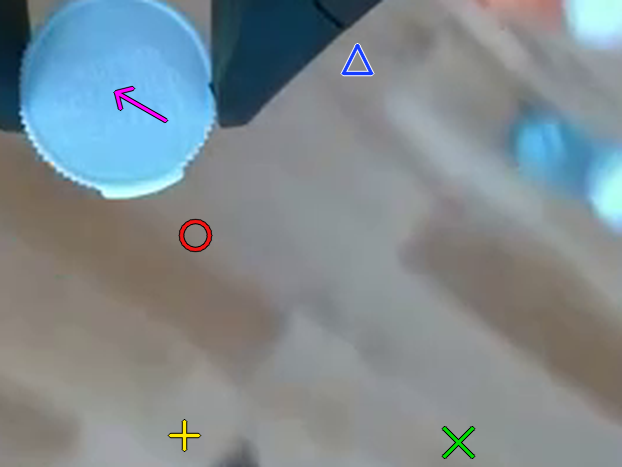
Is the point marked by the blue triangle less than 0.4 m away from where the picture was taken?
yes

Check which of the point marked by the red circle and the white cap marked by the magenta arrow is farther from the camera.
point marked by the red circle

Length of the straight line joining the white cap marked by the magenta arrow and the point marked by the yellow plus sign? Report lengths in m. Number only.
0.275

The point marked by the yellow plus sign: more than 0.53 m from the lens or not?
no

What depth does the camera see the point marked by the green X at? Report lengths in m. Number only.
0.388

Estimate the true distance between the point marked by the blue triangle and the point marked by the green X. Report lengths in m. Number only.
0.199

